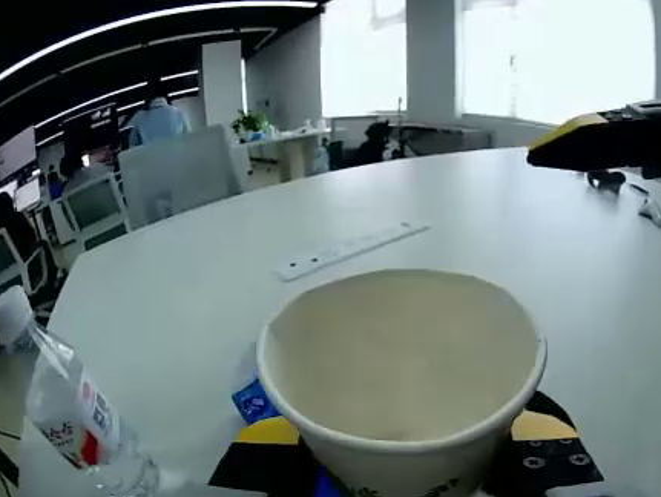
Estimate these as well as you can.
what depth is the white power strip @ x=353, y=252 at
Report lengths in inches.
It's roughly 20.1 in from the lens.
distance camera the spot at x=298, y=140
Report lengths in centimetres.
Around 361.5 cm.
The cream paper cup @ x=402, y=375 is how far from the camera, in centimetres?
It's 10.7 cm away.
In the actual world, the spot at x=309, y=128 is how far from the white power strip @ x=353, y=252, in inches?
About 132.8 in, straight-line.
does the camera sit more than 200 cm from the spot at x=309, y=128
yes
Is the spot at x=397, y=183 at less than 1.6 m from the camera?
yes
